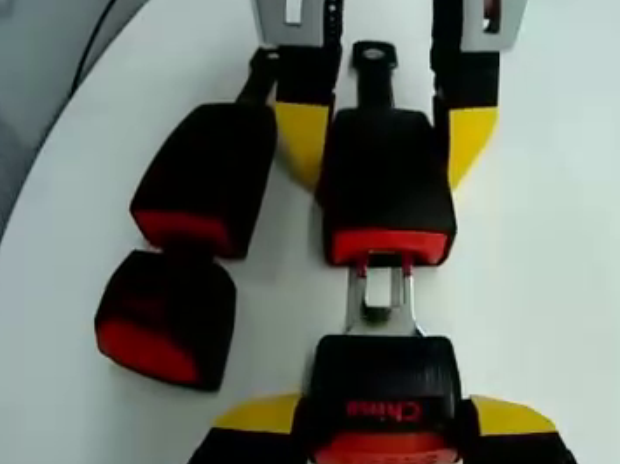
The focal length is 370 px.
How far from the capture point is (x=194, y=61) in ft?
0.805

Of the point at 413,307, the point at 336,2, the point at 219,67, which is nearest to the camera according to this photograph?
the point at 336,2

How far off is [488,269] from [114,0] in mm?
432

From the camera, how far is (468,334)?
0.143m

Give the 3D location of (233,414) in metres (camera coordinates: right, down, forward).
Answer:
(-0.023, 0.050, 0.093)

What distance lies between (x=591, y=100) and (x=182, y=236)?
0.937ft

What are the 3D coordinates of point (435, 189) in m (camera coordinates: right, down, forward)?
(0.051, -0.017, 0.143)

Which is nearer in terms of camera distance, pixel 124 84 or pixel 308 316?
pixel 308 316

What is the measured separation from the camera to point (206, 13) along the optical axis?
283mm

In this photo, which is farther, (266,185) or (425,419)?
(266,185)

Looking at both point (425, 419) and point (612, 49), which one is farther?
point (612, 49)

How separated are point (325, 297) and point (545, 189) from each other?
0.133 metres

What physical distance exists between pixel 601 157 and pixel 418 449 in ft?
0.688

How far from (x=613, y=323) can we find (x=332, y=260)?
0.473ft

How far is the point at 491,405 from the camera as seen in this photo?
9.0 centimetres

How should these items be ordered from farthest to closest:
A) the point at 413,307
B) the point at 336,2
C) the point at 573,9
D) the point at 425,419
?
the point at 573,9, the point at 413,307, the point at 336,2, the point at 425,419

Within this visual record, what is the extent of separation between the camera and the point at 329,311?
0.506ft

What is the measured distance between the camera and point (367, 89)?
20.0 cm

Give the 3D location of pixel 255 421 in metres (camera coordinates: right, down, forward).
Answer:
(-0.016, 0.051, 0.090)

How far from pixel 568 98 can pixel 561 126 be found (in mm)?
37

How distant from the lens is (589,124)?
0.638ft

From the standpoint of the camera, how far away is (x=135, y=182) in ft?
0.644

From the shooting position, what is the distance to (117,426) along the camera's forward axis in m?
0.136
